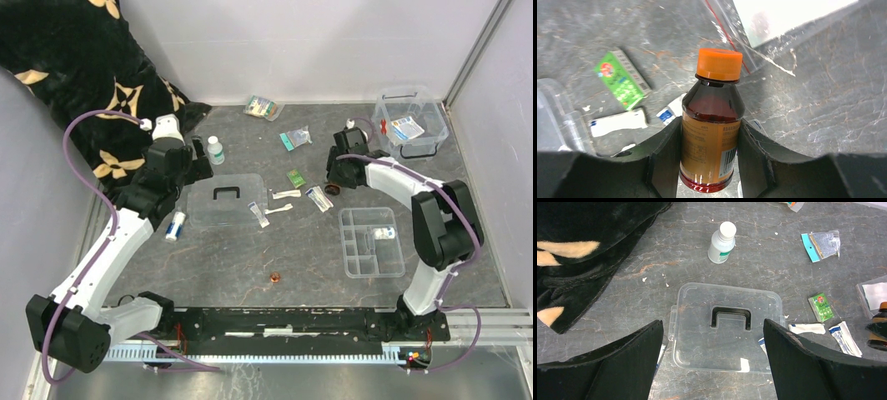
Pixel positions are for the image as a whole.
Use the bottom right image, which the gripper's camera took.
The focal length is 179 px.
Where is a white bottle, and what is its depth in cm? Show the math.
Pixel: (721, 244)
Edge pixels: (711, 239), (734, 245)
Span in the image = sqrt((734 - 711)^2 + (245 - 239)^2) = 24 px
Physical span ≈ 4.6 cm
Depth = focal length * physical span / span in the image = 179 * 4.6 / 24 = 34.3 cm
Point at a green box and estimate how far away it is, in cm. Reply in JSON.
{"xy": [821, 306], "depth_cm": 39.3}
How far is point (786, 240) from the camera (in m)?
0.433
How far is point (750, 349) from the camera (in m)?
0.370
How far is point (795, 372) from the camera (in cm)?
9.0
